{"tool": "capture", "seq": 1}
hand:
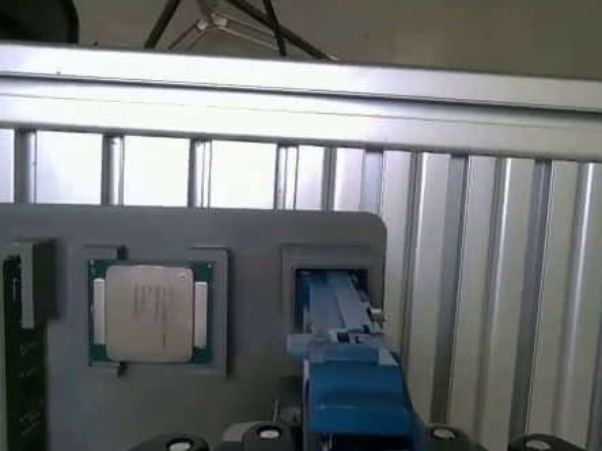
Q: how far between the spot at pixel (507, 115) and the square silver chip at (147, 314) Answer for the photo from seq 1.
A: Roughly 19.1cm
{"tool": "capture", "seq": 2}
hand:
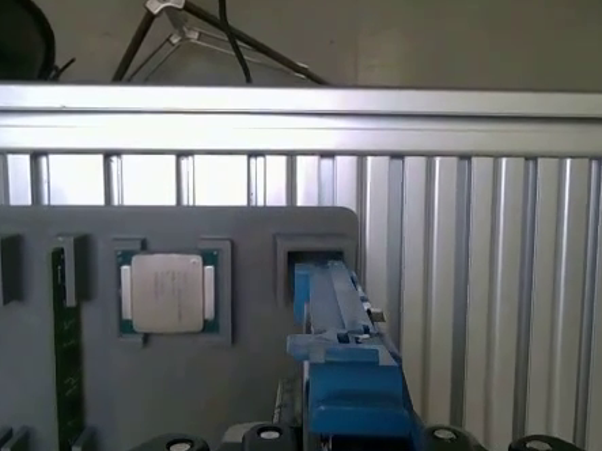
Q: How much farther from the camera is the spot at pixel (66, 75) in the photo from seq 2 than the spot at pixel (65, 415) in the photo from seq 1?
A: 83.1cm
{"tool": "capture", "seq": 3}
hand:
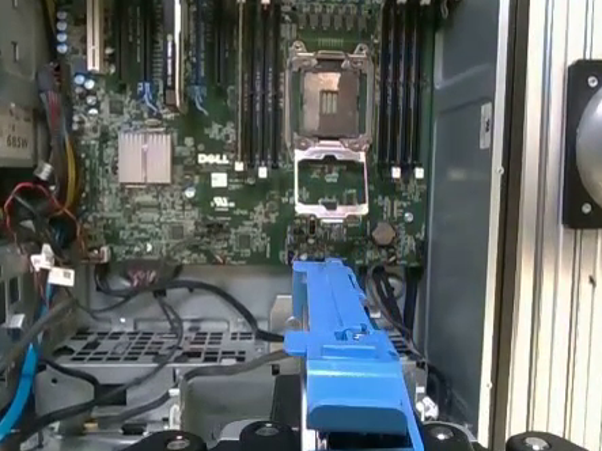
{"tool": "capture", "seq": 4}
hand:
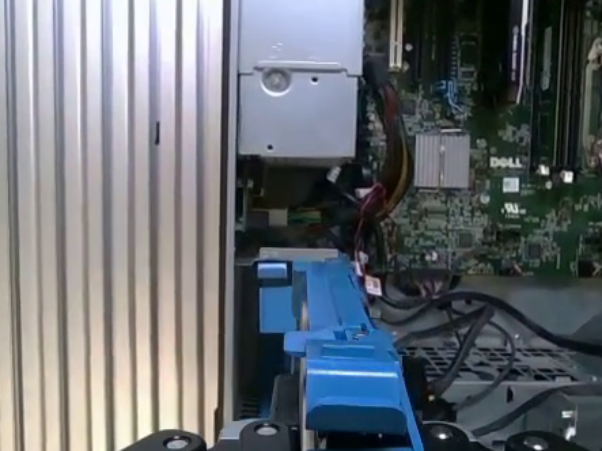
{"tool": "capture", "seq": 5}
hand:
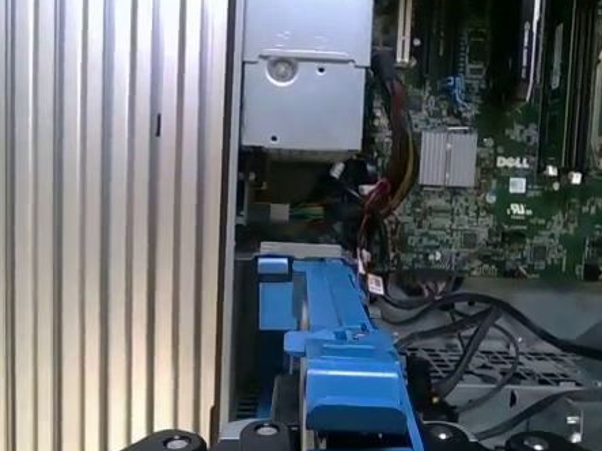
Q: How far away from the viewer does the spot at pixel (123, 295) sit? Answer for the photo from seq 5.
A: Roughly 44.2cm
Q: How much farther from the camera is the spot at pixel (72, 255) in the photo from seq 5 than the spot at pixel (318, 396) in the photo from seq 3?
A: 33.5cm
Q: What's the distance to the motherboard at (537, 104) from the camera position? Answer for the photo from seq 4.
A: Roughly 44.3cm
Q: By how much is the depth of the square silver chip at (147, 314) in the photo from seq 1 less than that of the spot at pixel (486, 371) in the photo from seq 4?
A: 18.8cm
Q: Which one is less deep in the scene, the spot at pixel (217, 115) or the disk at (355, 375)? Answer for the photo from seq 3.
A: The disk at (355, 375)
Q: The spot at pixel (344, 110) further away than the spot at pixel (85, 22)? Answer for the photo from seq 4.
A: Nope
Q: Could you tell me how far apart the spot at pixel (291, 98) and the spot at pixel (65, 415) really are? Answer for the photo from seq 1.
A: Roughly 16.9cm
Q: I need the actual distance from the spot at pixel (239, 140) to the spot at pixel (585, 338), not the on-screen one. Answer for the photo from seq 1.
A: Roughly 19.5cm
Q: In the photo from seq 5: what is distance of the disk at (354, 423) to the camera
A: Roughly 10.4cm
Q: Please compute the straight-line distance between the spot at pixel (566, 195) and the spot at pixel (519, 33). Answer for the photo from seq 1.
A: Roughly 93.7cm
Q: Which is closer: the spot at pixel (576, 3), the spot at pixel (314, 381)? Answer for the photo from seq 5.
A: The spot at pixel (314, 381)
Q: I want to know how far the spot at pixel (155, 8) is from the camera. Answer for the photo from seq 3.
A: Roughly 45.6cm
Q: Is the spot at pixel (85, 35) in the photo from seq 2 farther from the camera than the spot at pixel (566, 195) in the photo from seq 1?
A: Yep
